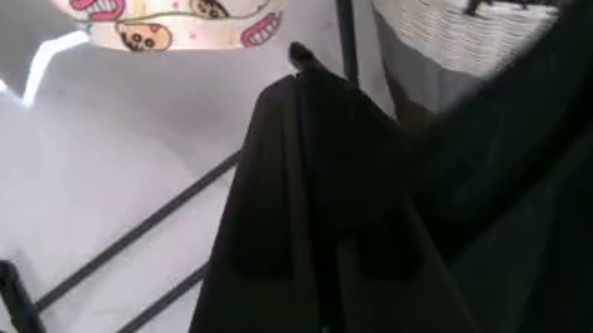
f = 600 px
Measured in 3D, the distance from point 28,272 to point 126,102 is 37.7 centimeters.
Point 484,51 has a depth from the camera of 72.3 centimeters.
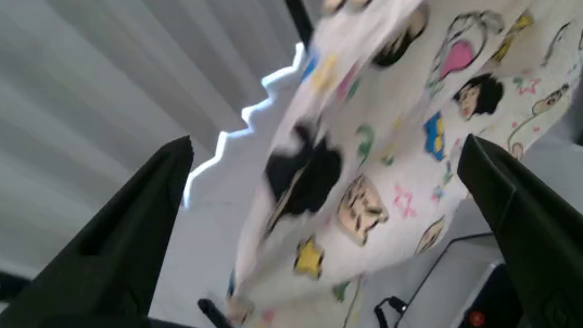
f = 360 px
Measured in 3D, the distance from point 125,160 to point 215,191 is 36.0 centimeters.
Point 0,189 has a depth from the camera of 96.2 centimeters.
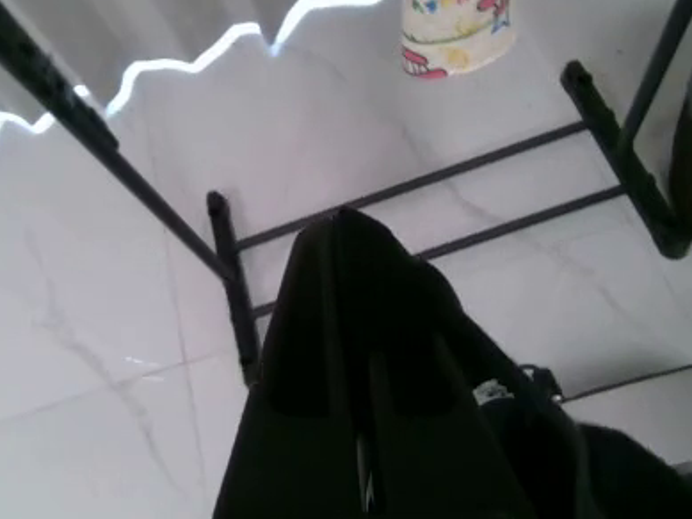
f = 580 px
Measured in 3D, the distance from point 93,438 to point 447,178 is 77.0 centimeters.
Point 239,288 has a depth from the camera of 100.7 centimeters.
